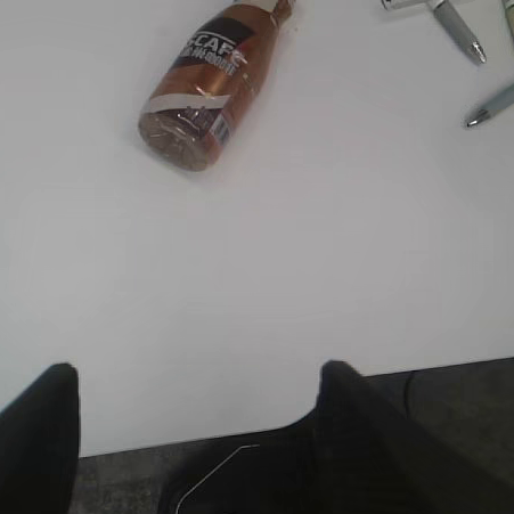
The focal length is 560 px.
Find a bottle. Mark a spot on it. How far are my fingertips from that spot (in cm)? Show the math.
Where the fingertips would meet: pixel (197, 403), depth ≈ 12.0 cm
Bottle: pixel (193, 113), depth ≈ 33.9 cm
Forward = object depth - fingertip depth = 33.9 - 12.0 = 21.9 cm
Right of the fingertips ≈ 0.1 cm
Down from the fingertips ≈ -11.8 cm
Straight-line distance = √(forward² + right² + down²) = √(21.9² + 0.1² + (-11.8)²) = 24.9 cm
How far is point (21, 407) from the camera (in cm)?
9.7
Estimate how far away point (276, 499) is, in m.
0.862
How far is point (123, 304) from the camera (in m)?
0.368
